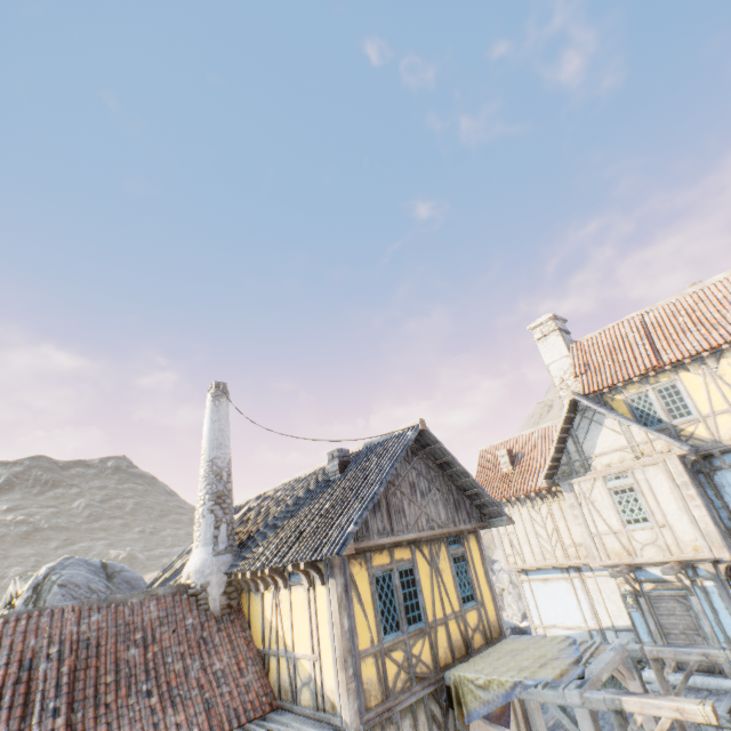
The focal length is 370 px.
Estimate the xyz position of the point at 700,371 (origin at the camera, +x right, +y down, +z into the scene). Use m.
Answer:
(11.31, 0.21, 12.34)

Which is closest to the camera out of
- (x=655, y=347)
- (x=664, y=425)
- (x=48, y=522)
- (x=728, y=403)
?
(x=728, y=403)

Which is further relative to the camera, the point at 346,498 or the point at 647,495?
the point at 647,495

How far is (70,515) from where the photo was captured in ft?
256

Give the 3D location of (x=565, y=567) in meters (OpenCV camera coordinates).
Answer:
(8.56, 8.61, 15.61)

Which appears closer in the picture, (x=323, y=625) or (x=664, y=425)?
(x=323, y=625)

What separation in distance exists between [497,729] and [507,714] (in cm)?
41

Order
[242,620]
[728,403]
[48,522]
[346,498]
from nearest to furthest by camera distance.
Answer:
[346,498]
[242,620]
[728,403]
[48,522]

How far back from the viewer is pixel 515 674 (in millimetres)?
7504

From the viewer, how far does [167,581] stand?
1388 cm

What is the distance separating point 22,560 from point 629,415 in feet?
263

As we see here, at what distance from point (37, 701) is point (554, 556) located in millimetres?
16685

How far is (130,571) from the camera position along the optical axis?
16.6 m

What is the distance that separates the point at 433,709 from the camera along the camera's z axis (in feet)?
26.2

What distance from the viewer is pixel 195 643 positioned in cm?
907

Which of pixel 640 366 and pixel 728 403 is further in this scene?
pixel 640 366

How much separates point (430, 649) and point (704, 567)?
30.3ft

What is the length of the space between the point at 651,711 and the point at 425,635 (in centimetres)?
430

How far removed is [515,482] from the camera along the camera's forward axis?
17.4m

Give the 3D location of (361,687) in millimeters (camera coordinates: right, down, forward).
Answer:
(-78, 6278, 7137)

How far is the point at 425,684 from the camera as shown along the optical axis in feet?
26.4

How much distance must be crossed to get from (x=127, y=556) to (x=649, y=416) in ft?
253

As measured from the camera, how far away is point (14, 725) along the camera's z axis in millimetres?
6574
